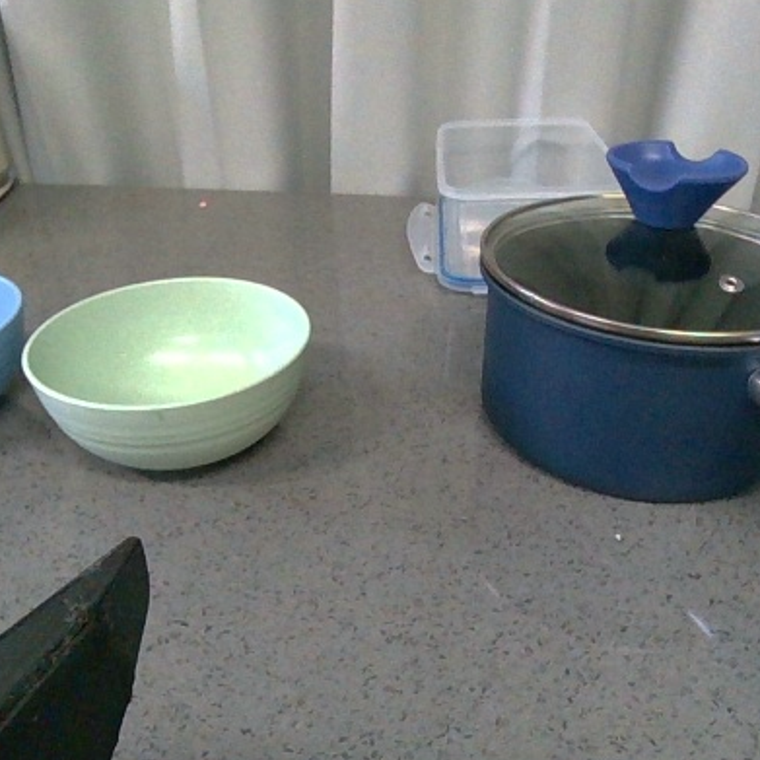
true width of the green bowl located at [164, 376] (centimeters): 12.3
